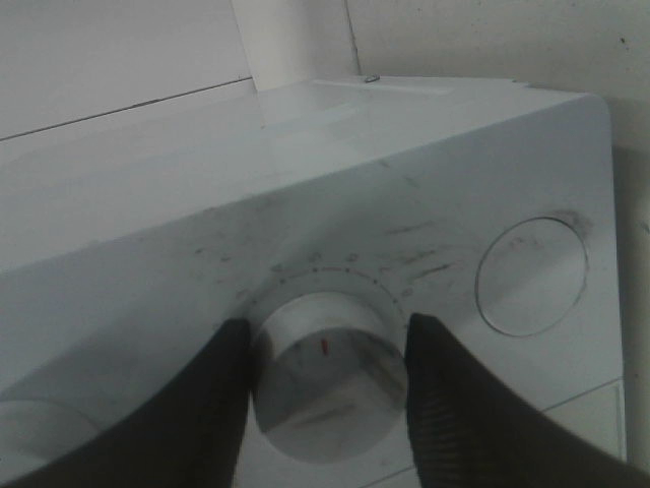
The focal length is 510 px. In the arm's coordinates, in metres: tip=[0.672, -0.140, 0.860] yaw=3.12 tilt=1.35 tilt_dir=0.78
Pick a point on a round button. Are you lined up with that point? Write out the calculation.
Round button: at (531, 277)
Spot straight below the gripper: (325, 356)
Error right in the picture ≈ -0.005 m, after correcting for the viewing angle (in raw pixels, the point is right of the landing spot)
Error up in the picture ≈ -0.012 m, after correcting for the viewing angle (in raw pixels, the point is above the landing spot)
Picture right, in the arm's axes = (cos(yaw), sin(yaw)) = (cos(3.12), sin(3.12)) = (-1.000, 0.022)
Picture up, in the arm's axes = (-sin(yaw), cos(yaw)) = (-0.022, -1.000)
Move = error right × picture right + error up × picture up = -0.005 × (-1.000, 0.022) + (-0.012) × (-0.022, -1.000) = (0.005, 0.012) m
Goal = tip + move = (0.672, -0.140) + (0.005, 0.012) = (0.677, -0.128) m
Distance to move = √(0.005² + 0.012²) = 0.013 m
Lined up (within 0.02 m)? 0.013 < 0.02, so yes
